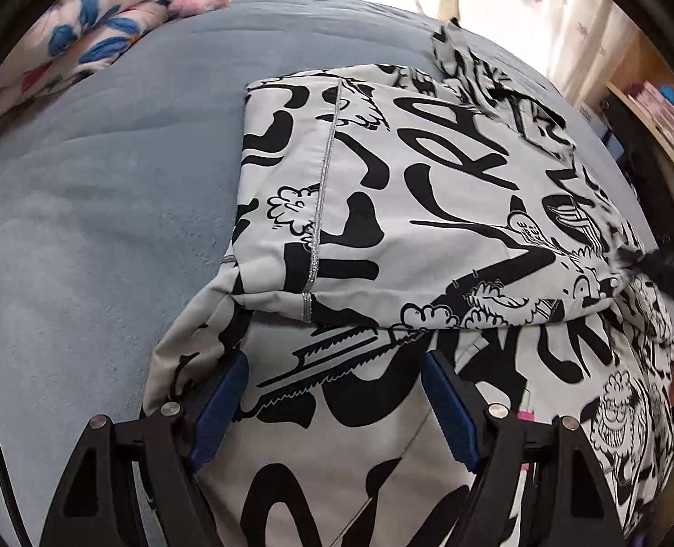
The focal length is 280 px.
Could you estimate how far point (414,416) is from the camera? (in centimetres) 10.7 cm
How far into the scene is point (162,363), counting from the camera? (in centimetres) 8.1 cm
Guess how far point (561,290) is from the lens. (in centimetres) 14.0 cm
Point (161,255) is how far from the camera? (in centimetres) 12.5 cm
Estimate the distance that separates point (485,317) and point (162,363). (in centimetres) 14.6 cm
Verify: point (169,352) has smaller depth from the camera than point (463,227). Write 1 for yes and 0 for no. 1
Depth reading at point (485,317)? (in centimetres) 12.7 cm
